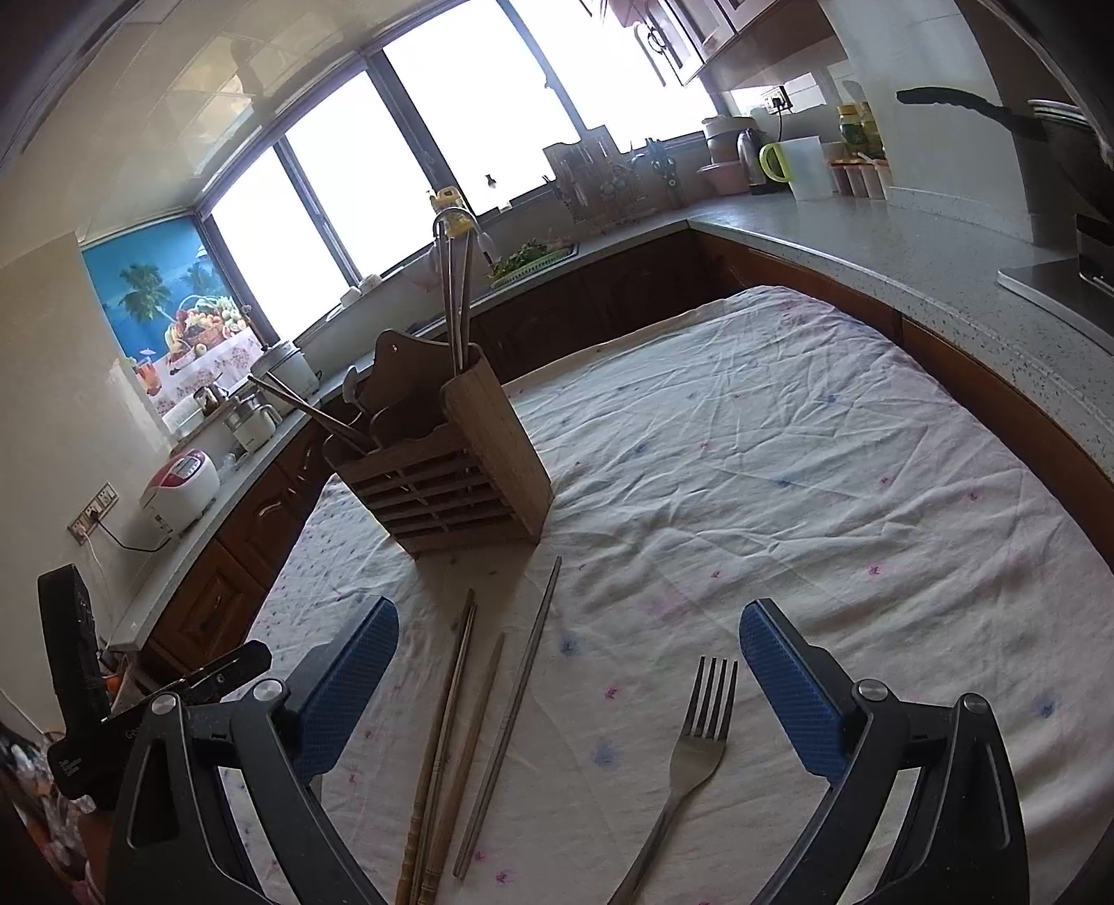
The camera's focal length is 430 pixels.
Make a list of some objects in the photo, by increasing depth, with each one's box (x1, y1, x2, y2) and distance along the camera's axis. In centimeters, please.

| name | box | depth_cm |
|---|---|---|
| silver metal fork | [608, 656, 738, 905] | 16.2 |
| chopstick | [453, 556, 563, 879] | 16.6 |
| wooden utensil holder | [324, 331, 553, 558] | 29.7 |
| chopstick | [247, 375, 371, 455] | 33.7 |
| white rice cooker | [251, 340, 320, 416] | 158.7 |

